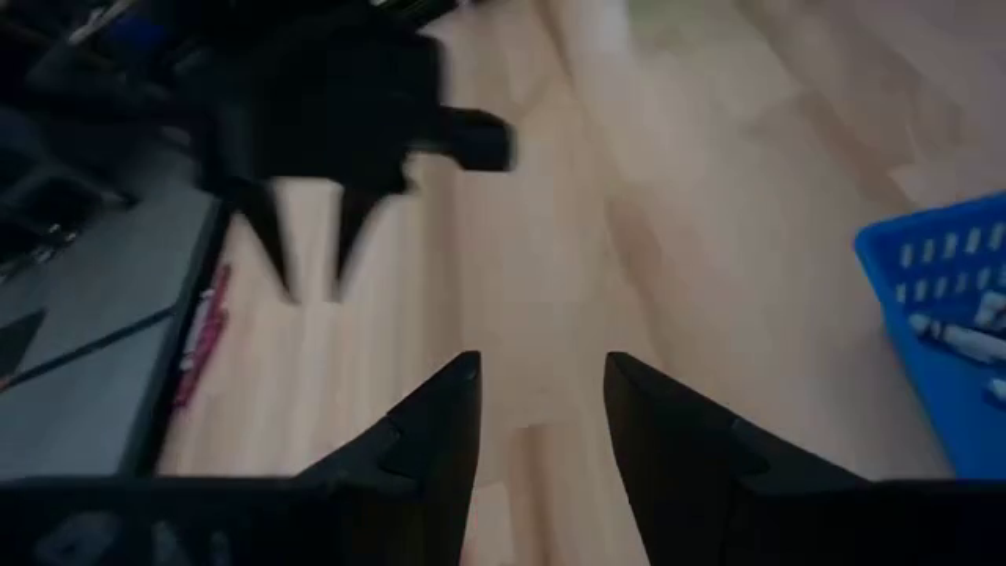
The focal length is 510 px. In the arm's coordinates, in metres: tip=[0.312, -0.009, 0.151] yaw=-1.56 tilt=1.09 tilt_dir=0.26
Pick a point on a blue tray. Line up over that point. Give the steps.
Blue tray: at (931, 252)
Going straight down, the gripper lands at: (689, 536)
Offset right in the image: about 0.119 m
Offset up in the image: about 0.080 m
Image right, in the arm's axes = (cos(yaw), sin(yaw)) = (cos(-1.56), sin(-1.56)) = (0.011, -1.000)
Image up, in the arm's axes = (-sin(yaw), cos(yaw)) = (1.000, 0.011)
Move = offset right * image right + offset up * image up = 0.119 * (0.011, -1.000) + 0.080 * (1.000, 0.011) = (0.081, -0.118) m
New position = tip + move = (0.312, -0.009) + (0.081, -0.118) = (0.393, -0.127) m
Distance to move = sqrt(0.081^2 + (-0.118)^2) = 0.143 m
Lined up before the move (within 0.02 m)? 0.143 >= 0.02, so no
